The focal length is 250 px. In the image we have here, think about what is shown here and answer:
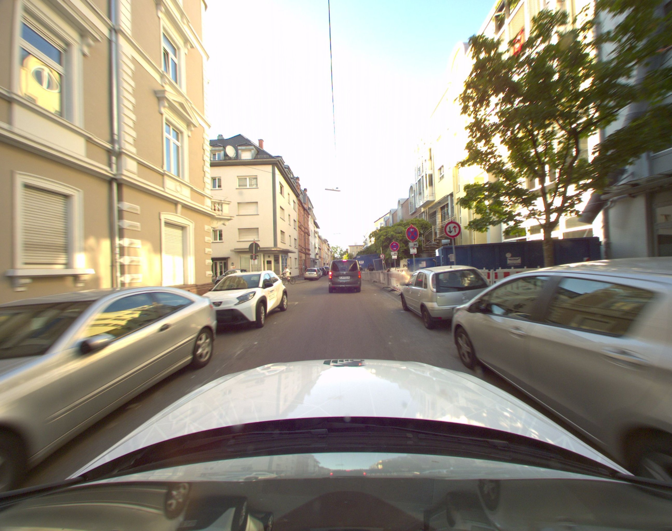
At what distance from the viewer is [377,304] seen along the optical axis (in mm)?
9792

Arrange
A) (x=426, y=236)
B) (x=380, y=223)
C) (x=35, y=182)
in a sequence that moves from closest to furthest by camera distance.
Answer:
(x=35, y=182) < (x=426, y=236) < (x=380, y=223)

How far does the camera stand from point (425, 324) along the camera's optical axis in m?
6.06

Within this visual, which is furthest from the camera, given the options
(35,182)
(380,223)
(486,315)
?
(380,223)

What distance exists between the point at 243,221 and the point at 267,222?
8.44ft

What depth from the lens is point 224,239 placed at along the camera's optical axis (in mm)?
25758

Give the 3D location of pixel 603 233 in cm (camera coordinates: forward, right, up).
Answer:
(964, 1007, 114)

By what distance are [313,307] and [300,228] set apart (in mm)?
31620

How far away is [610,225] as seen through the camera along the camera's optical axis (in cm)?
941

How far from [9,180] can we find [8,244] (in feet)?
4.15

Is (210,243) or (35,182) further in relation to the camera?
(210,243)

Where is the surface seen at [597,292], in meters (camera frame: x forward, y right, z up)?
(2.07, 2.12, -0.23)

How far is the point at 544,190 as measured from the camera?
7549mm

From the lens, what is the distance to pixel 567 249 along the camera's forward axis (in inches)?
366

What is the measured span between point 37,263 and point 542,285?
935 cm

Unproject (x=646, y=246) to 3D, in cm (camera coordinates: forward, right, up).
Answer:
(835, 1017, 56)

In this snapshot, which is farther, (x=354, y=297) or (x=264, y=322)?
(x=354, y=297)

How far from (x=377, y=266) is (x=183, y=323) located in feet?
68.9

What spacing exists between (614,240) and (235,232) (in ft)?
88.7

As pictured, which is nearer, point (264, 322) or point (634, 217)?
point (264, 322)

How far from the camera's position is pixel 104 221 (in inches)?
278

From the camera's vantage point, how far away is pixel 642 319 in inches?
60.4

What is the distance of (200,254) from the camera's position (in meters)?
11.4
